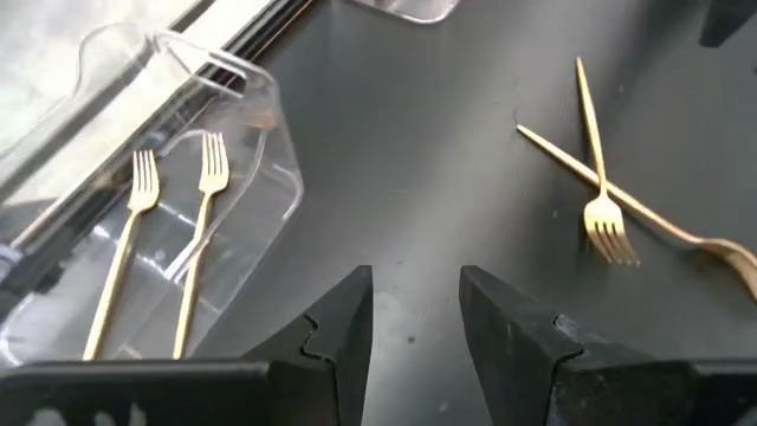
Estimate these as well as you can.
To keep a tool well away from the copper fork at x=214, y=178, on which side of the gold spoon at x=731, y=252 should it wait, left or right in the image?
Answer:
Right
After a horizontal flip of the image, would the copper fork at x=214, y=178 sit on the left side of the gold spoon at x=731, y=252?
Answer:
No
